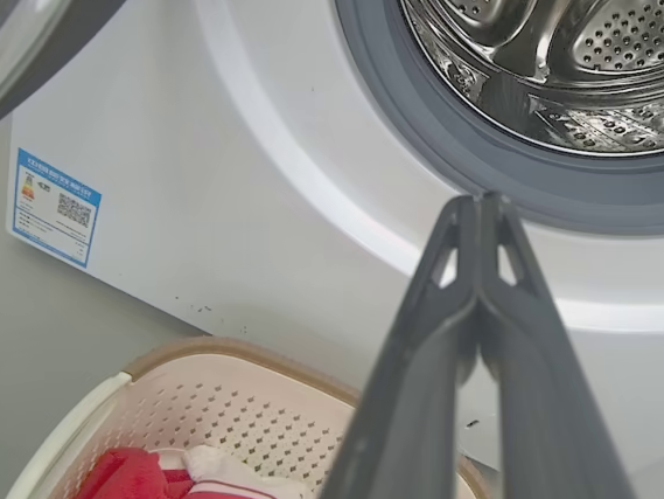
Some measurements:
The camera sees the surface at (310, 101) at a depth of 0.39 metres.
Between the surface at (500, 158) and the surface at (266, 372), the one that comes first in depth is the surface at (500, 158).
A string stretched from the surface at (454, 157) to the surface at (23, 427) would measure 0.40 metres.
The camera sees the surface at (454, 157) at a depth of 0.38 metres.
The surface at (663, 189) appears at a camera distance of 0.36 metres.
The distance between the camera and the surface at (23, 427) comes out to 0.53 metres.
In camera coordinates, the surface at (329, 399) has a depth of 0.47 metres.
